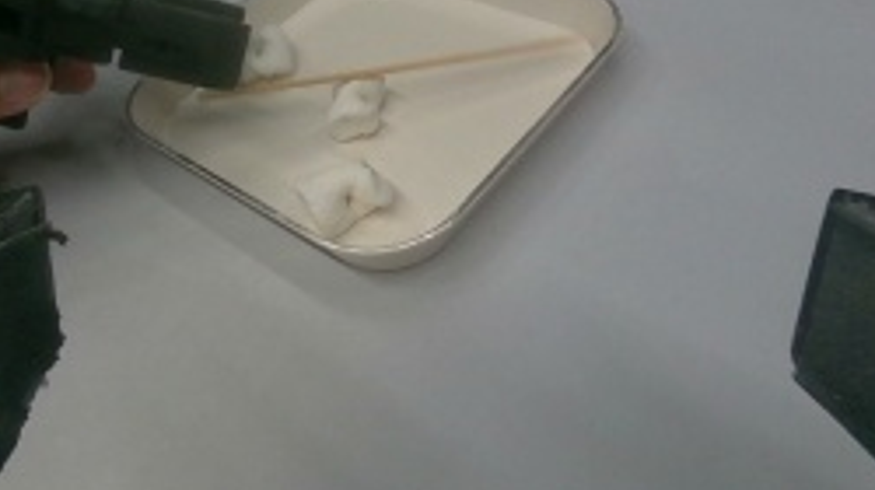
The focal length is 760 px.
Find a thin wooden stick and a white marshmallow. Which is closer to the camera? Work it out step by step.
Thin wooden stick: pixel (512, 50), depth ≈ 29.6 cm
White marshmallow: pixel (344, 194), depth ≈ 24.6 cm
Depths: 24.6 < 29.6
Closer to the camera: white marshmallow
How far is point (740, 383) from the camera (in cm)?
19.2
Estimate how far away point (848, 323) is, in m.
0.079
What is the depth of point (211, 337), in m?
0.234
